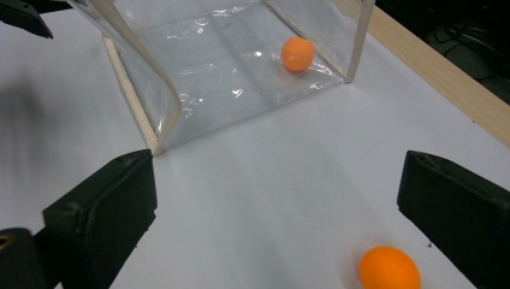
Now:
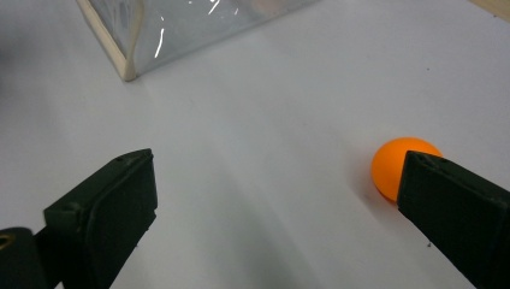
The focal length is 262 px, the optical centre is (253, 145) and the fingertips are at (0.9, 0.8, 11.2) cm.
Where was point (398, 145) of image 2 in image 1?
[384, 253]
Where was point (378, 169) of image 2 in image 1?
[365, 271]
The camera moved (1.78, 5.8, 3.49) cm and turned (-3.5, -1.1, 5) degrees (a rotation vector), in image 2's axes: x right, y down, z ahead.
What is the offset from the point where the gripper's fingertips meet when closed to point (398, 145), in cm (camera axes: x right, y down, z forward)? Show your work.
Same point in image 1: (384, 253)
Lens distortion: small
Corrected for the turn = (384, 253) rotated by (3.5, 1.1, -5) degrees = (396, 224)
Shift in y = 224 - 145 = 79 px
Pixels from centre = 224 - 145 = 79 px
Depth = (focal length * move down - pixels from centre * move ahead) / shift = (262 * 5.8 - 79 * 3.49) / 79 = (1519.6 - 275.71) / 79 = 1243.89 / 79 = 15.7 cm
Right of the camera = (x - centre x) * depth / focal length = (398 - 253) * 15.7 / 262 = 8.7 cm
Down from the camera = (y - centre y) * depth / focal length = (145 - 145) * 15.7 / 262 = 0.0 cm
Offset = (right, down, depth) - fingertips = (8.7, 0.0, 15.7) - (0.9, 0.8, 11.2) = (7.8, -0.8, 4.5) cm
Between the fingers? no
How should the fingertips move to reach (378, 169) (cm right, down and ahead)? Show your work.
Same point in image 1: (365, 271)
Lens distortion: small
Corrected for the turn = (365, 271) rotated by (3.5, 1.1, -5) degrees = (378, 243)
Shift in y = 243 - 169 = 74 px
Pixels from centre = 243 - 145 = 98 px
Depth = (focal length * move down - pixels from centre * move ahead) / shift = (262 * 5.8 - 98 * 3.49) / 74 = (1519.6 - 342.02) / 74 = 1177.58 / 74 = 15.9 cm
Right of the camera = (x - centre x) * depth / focal length = (378 - 253) * 15.9 / 262 = 7.6 cm
Down from the camera = (y - centre y) * depth / focal length = (169 - 145) * 15.9 / 262 = 1.5 cm
Offset = (right, down, depth) - fingertips = (7.6, 1.5, 15.9) - (0.9, 0.8, 11.2) = (6.7, 0.7, 4.7) cm
Between the fingers? no
